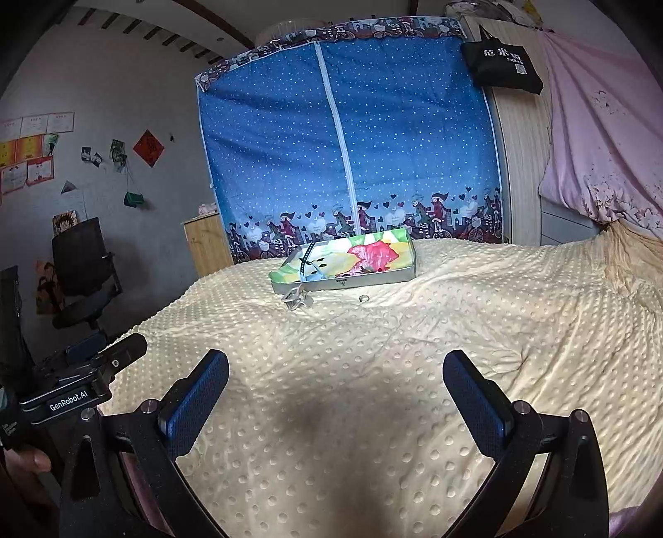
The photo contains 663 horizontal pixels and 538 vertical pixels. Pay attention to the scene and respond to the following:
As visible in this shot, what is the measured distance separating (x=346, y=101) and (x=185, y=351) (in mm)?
1192

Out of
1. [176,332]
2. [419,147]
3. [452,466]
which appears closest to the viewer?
[452,466]

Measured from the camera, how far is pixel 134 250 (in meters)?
1.81

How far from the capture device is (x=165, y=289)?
2.18 metres

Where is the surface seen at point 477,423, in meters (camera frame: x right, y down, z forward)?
(0.051, 0.052, 0.069)

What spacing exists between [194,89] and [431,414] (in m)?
4.00

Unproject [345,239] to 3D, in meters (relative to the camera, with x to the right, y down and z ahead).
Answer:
(0.039, -0.124, 0.791)

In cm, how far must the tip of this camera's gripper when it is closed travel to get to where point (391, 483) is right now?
16.9

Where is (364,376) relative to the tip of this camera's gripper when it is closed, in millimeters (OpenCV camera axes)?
(41, 95, 196)

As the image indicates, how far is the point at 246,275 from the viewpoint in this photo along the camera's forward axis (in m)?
0.76

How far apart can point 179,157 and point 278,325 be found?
2896 millimetres

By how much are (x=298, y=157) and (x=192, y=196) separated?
203.6 centimetres

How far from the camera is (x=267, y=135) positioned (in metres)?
1.14

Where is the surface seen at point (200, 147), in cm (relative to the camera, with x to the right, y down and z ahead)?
(-164.2, -162.6, 253.3)

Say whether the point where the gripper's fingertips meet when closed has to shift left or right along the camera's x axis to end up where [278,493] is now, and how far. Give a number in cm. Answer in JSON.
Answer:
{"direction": "left", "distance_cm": 5.5}

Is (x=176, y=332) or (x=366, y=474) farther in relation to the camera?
(x=176, y=332)

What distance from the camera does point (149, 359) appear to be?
0.40 metres

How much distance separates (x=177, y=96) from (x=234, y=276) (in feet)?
10.26

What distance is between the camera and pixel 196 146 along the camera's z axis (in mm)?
2493

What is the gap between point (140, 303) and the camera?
1.86 m

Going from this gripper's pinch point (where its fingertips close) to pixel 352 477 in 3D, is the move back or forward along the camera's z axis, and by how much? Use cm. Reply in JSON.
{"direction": "forward", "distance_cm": 6.0}

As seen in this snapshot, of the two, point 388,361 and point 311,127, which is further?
point 311,127

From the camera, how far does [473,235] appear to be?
43.58 inches

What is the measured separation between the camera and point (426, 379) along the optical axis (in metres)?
0.30

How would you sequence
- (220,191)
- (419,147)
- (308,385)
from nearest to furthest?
(308,385) → (419,147) → (220,191)

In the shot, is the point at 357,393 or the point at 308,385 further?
the point at 308,385

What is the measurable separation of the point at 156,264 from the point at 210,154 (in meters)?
1.45
